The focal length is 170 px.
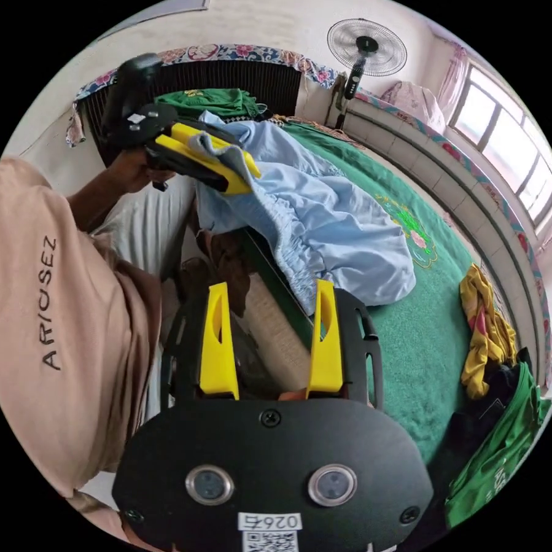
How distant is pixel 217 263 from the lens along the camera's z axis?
1.363 ft

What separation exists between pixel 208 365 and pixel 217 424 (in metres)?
0.028

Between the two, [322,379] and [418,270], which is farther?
[418,270]

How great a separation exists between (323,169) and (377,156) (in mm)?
877

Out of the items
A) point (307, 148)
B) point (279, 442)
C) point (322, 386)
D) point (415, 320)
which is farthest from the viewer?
point (307, 148)

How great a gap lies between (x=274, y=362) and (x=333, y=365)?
27.3cm

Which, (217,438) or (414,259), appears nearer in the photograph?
(217,438)

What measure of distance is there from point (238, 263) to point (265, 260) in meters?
0.064

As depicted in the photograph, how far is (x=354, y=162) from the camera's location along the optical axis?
28.78 inches

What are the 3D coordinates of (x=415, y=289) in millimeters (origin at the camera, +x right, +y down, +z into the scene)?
(368, 29, 369)

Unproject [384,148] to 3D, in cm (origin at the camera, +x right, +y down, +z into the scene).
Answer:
(103.2, -124.3, 122.9)

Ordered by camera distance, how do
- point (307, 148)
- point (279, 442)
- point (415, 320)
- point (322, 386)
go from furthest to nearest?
point (307, 148) > point (415, 320) > point (322, 386) > point (279, 442)

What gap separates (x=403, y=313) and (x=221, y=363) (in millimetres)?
409

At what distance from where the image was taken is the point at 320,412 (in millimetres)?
43

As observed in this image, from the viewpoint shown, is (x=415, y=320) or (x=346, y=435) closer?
(x=346, y=435)

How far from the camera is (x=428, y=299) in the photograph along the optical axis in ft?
1.162

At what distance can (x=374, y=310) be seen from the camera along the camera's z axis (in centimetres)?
32.3

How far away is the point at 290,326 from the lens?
0.307 metres

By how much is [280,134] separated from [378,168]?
60.7 cm

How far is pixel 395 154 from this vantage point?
1.174 metres

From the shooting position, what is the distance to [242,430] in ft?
0.127

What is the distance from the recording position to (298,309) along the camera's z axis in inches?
12.34

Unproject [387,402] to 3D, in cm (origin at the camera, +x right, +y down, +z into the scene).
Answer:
(20.0, 22.0, 21.8)
